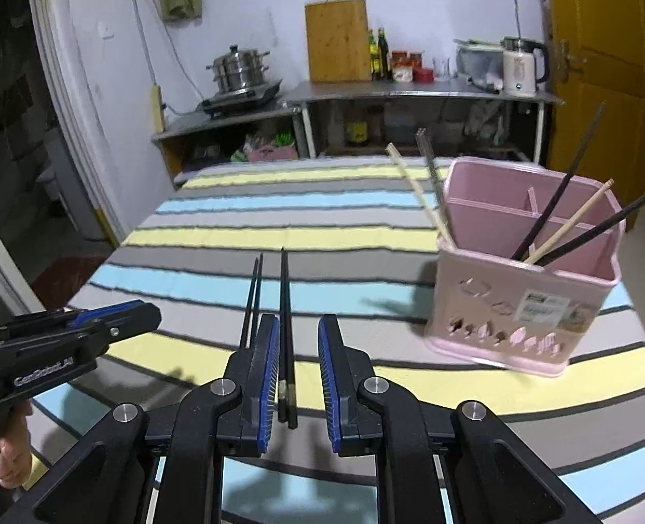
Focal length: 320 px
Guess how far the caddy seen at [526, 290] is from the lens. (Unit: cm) Estimated at 18.8 cm.
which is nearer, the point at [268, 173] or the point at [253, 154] The point at [268, 173], it seems.
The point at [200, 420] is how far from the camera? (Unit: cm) Its depth is about 6.5 cm.
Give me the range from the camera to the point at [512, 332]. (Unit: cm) Roughly 21.6 cm.
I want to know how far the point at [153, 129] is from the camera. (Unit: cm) Approximately 127.5 cm.
